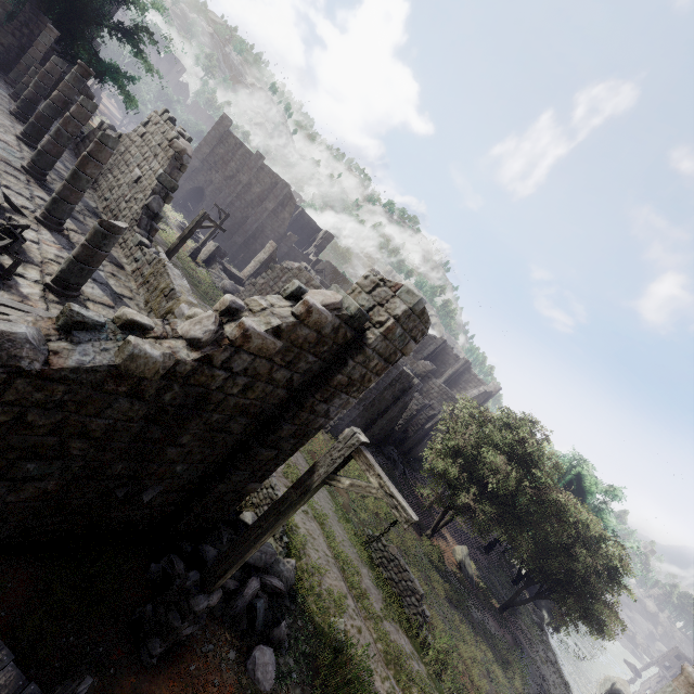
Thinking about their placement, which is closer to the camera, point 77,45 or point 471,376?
point 77,45

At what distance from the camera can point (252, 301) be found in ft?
17.8

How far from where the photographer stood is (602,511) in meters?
29.0

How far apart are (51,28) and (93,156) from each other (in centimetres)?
1750

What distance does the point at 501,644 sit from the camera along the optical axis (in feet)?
54.9

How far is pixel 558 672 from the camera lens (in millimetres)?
24734

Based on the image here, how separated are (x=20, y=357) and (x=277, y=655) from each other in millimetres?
7385

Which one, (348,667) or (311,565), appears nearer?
(348,667)

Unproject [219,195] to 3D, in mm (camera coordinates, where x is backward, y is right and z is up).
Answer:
(-42938, -15766, 18718)

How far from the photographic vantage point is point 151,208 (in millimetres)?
13195

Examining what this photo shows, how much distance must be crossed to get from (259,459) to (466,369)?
43636 millimetres

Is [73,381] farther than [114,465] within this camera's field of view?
No

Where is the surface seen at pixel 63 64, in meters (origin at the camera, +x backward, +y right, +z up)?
(-15.50, -12.67, 12.62)

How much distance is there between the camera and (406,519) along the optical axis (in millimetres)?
4570

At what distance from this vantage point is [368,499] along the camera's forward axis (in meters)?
16.7

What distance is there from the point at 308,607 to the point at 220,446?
541 cm

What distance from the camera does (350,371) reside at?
678 cm

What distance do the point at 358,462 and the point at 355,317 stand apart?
96.2 inches

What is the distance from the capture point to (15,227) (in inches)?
324

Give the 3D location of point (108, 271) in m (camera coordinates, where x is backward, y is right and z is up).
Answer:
(-11.02, -7.56, 2.39)

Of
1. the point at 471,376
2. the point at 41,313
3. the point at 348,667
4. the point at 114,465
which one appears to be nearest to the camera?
the point at 114,465

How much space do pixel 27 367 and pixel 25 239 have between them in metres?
7.52

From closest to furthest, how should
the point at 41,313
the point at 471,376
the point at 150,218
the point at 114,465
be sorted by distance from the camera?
the point at 114,465 < the point at 41,313 < the point at 150,218 < the point at 471,376
